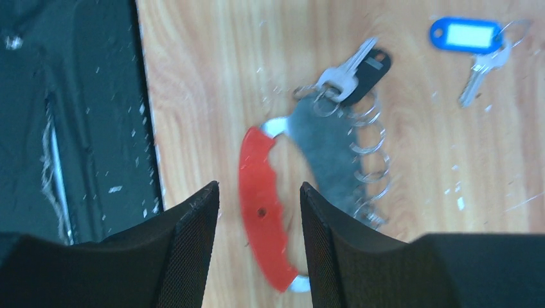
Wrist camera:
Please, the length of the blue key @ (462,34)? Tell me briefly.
0.049m, roughly.
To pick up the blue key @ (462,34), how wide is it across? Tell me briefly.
I'd estimate 0.023m.
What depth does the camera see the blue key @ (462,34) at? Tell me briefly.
0.187m.
